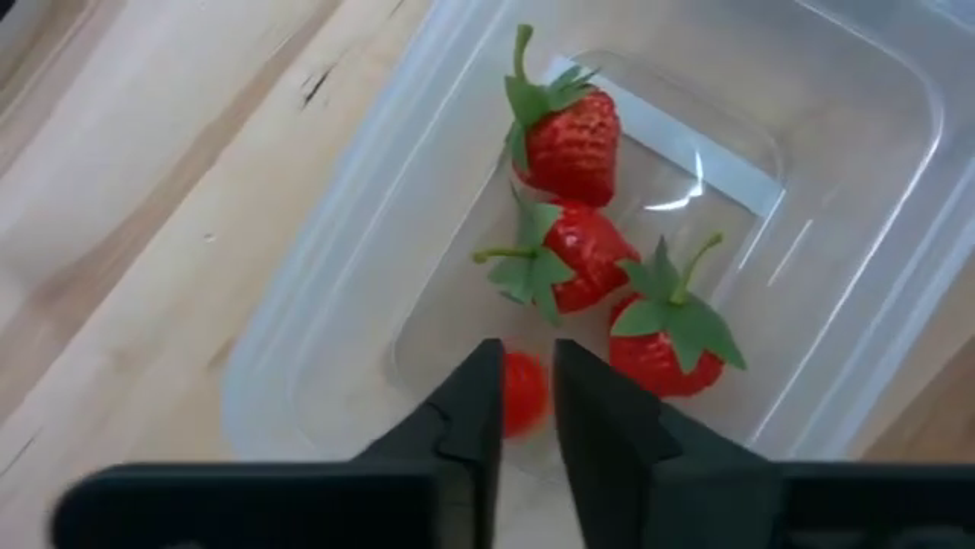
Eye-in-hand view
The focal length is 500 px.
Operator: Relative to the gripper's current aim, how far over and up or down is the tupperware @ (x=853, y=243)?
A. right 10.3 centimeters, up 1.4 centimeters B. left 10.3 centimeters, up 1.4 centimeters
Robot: A
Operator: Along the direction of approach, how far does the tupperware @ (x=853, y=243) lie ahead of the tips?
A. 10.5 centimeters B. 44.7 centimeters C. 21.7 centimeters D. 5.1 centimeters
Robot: D
